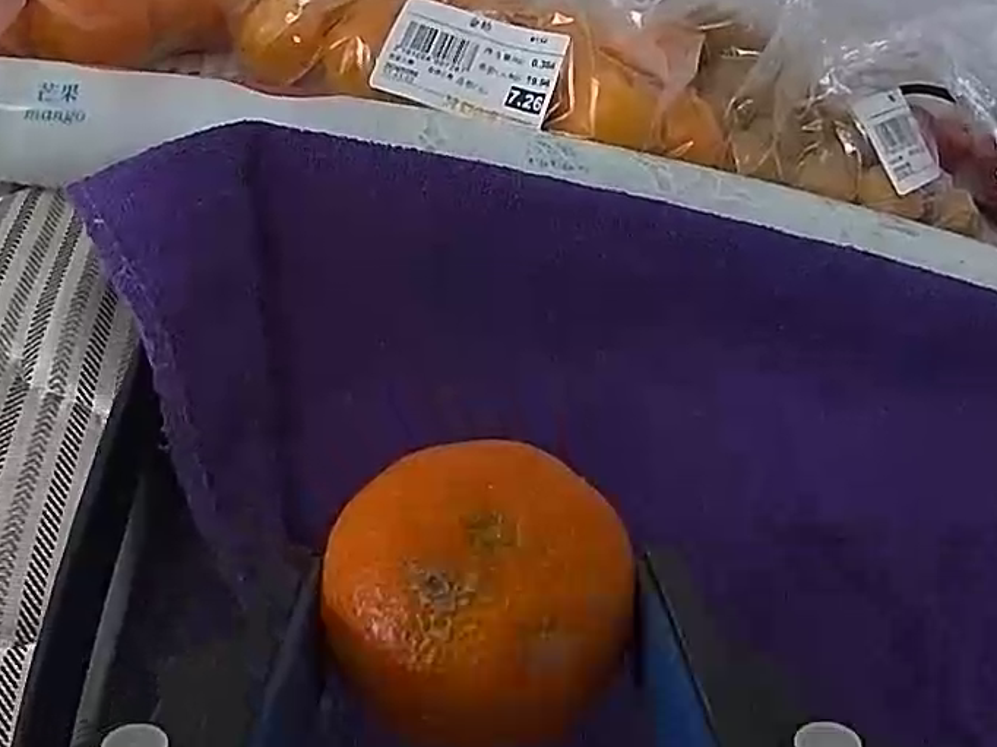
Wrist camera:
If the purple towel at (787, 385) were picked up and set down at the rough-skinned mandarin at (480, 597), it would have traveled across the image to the left.
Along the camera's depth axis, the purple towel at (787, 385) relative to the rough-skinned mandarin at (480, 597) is farther.
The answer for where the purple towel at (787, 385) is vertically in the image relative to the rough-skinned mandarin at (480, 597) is up.
